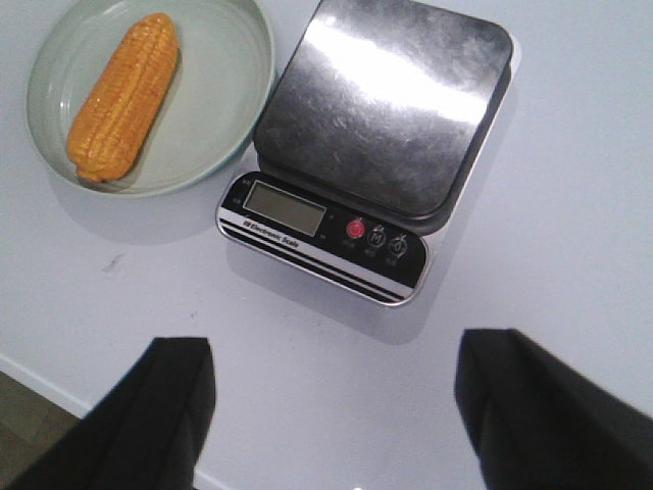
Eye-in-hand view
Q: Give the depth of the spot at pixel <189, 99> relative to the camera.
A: roughly 388 millimeters
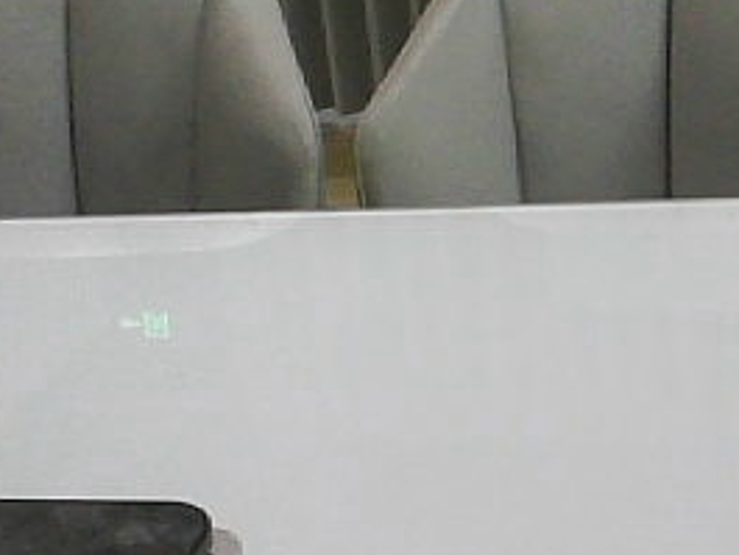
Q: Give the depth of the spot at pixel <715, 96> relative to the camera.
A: roughly 1116 millimeters
